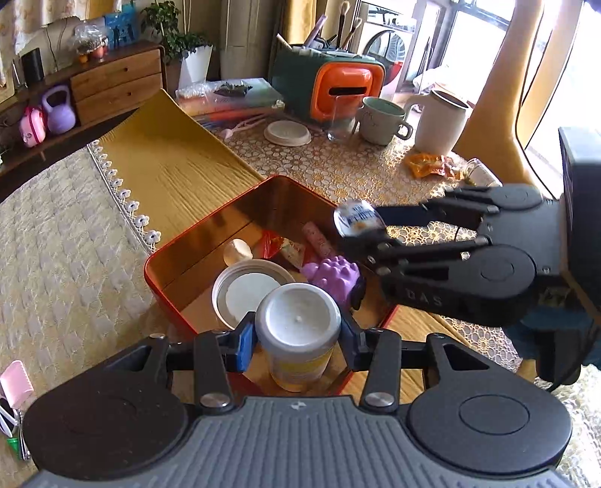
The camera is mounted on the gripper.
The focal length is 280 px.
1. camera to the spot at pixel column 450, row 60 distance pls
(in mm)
2028
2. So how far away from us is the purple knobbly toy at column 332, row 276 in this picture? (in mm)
236
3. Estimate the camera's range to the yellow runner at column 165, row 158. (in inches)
15.7
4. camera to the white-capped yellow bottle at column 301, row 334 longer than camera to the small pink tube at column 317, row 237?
no
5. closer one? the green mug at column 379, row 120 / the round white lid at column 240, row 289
round white lid
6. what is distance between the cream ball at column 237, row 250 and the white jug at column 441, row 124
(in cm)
44.5
